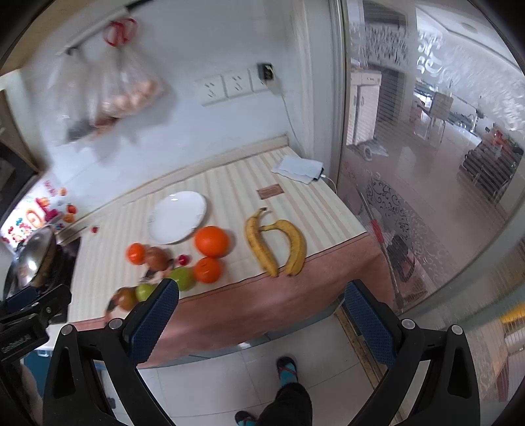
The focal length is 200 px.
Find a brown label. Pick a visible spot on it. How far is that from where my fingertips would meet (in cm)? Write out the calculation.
Where the fingertips would meet: pixel (262, 278), depth ≈ 12.9 cm
Brown label: pixel (265, 193), depth ≈ 62.2 cm
Forward = object depth - fingertip depth = 62.2 - 12.9 = 49.3 cm
Right of the fingertips ≈ 1.2 cm
Down from the fingertips ≈ -12.7 cm
Distance = √(forward² + right² + down²) = √(49.3² + 1.2² + (-12.7)²) = 50.9 cm
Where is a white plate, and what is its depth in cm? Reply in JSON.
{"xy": [176, 216], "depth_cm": 60.9}
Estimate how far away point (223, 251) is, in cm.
47.4
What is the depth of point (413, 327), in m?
0.060
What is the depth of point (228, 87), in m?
0.553
